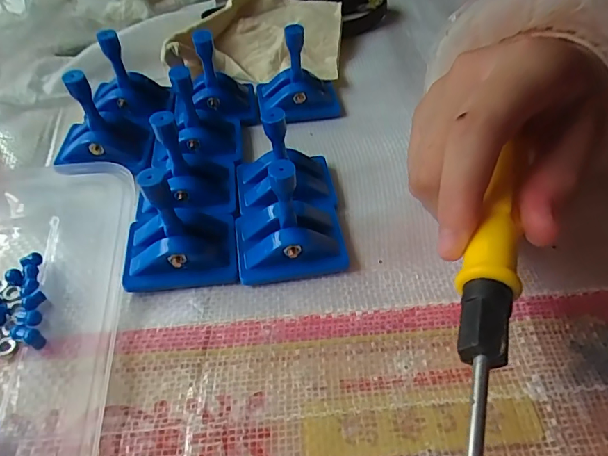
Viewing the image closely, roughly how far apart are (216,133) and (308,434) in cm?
14.8

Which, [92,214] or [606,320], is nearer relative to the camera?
[606,320]

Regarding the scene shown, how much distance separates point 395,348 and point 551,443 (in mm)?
54

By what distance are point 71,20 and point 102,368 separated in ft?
0.849

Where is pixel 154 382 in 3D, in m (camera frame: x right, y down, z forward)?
(-0.051, 0.053, 0.155)

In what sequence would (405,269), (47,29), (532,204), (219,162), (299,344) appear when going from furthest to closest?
(47,29) > (219,162) > (405,269) > (299,344) > (532,204)

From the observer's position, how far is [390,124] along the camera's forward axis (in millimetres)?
249

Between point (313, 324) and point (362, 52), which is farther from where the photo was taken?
point (362, 52)

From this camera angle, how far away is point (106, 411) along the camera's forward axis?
149mm

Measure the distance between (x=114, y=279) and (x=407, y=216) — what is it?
127mm

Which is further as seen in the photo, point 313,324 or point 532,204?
point 313,324

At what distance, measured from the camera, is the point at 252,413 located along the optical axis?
0.146 m

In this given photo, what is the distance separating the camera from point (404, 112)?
0.253 meters

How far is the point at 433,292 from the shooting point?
6.99 inches

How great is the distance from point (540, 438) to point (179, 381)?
0.386 ft

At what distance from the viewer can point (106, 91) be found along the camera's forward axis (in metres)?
0.248

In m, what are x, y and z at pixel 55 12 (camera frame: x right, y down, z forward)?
(-0.162, -0.141, 0.295)

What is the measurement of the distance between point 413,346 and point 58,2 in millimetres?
306

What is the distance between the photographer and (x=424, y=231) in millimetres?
198

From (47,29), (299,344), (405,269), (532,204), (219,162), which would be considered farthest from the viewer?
(47,29)

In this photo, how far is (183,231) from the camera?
0.576ft

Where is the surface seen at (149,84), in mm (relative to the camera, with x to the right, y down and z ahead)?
(-88, -81, 256)

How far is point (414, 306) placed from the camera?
0.560 ft
